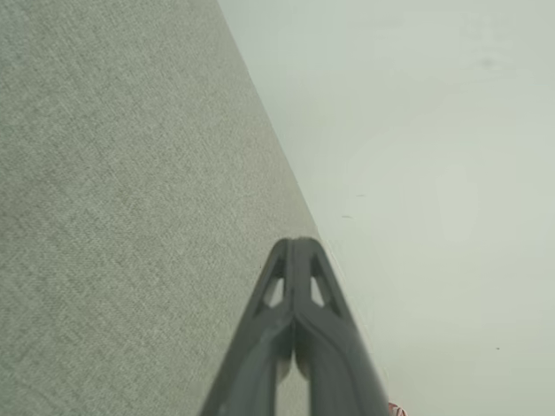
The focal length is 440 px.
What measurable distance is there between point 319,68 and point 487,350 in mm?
634

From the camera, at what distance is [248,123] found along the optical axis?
1.080 ft

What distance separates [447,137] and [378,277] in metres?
0.284

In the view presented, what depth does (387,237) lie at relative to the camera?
2.294ft

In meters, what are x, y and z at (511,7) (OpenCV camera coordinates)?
(0.265, -0.229, 0.478)

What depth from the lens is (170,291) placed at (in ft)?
0.656

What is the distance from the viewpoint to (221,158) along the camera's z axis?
27.0 cm

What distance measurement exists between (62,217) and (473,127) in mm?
544

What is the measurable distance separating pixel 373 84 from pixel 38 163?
478mm

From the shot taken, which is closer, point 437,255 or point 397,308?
point 437,255

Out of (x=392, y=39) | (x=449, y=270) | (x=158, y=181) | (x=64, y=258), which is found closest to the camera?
(x=64, y=258)

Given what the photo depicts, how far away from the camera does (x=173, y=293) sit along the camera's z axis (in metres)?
0.202

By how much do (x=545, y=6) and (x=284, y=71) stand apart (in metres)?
0.312

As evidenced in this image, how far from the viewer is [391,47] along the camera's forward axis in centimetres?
52.5

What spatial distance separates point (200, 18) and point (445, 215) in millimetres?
495

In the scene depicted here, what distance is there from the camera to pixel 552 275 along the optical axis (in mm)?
688

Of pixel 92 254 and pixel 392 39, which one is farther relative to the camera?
pixel 392 39

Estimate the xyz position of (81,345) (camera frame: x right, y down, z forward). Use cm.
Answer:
(-7.1, 5.0, 15.5)

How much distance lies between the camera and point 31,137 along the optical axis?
5.92 inches

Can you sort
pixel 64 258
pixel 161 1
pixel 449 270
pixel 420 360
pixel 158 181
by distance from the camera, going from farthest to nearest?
pixel 420 360, pixel 449 270, pixel 161 1, pixel 158 181, pixel 64 258

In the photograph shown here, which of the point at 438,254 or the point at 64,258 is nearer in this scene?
the point at 64,258

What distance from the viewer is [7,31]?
5.85 inches

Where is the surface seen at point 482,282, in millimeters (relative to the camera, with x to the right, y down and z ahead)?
(347, 127, 722)
